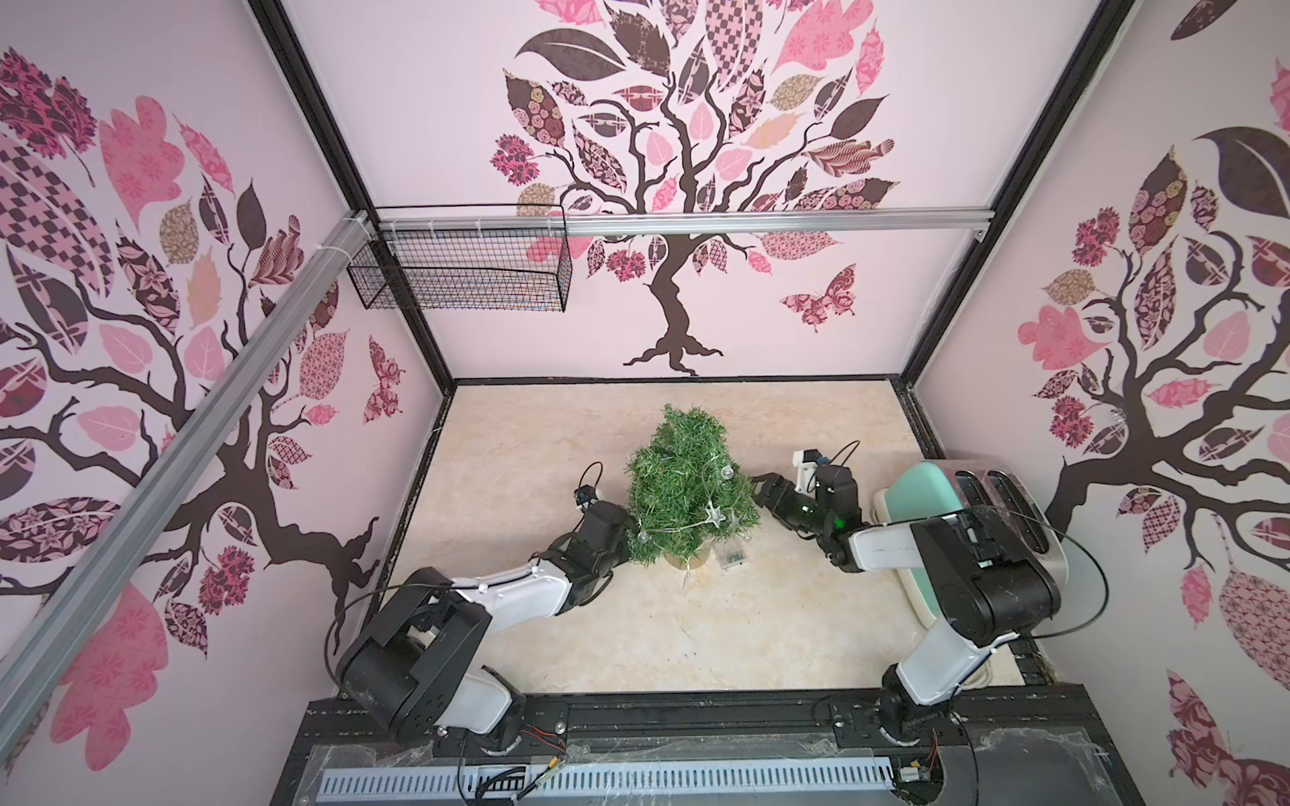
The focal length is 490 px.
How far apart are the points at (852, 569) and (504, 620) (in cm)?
49.1
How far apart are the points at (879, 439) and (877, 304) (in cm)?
32.2
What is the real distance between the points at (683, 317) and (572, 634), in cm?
72.7
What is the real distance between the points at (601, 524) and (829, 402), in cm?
72.7
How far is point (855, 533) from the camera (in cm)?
71.0
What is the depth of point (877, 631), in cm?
84.7
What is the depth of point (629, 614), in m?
0.870
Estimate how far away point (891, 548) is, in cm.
63.4
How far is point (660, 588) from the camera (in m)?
0.899
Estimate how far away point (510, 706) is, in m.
0.643
